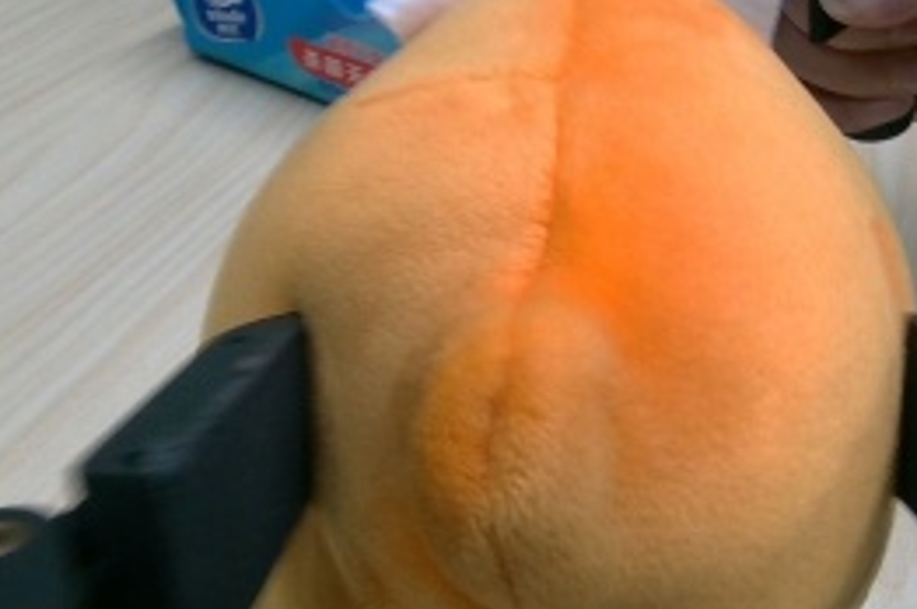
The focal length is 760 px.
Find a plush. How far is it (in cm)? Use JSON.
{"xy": [568, 232], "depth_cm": 7.6}
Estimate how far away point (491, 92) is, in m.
0.082
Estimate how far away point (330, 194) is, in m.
0.083
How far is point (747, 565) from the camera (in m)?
0.070
